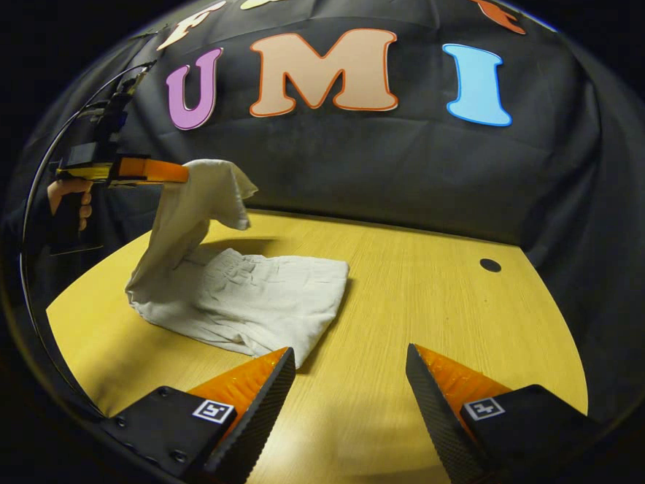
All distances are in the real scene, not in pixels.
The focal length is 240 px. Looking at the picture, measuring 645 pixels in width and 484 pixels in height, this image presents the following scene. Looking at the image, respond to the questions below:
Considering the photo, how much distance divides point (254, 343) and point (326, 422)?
5.22 inches

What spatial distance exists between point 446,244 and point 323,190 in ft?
1.12

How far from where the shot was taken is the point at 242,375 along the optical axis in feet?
0.33

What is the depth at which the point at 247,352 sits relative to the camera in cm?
25.5

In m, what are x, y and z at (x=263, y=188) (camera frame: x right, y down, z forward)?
(-0.170, -0.173, 0.637)

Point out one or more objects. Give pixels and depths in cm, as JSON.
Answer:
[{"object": "yellow wooden table", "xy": [438, 315], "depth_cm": 29.5}]

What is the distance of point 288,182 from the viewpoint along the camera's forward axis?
60.4cm

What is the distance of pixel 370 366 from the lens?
0.23m

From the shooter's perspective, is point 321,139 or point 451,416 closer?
point 451,416

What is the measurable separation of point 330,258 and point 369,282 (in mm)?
113

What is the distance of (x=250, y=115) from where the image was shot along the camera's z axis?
0.51m

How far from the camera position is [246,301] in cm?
31.1

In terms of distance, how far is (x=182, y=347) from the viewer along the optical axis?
26.0 centimetres

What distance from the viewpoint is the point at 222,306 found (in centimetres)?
29.6

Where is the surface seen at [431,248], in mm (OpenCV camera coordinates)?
(237, 14, 468)

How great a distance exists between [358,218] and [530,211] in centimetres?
44.7

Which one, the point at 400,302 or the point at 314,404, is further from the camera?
the point at 400,302

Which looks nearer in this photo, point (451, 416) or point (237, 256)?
point (451, 416)
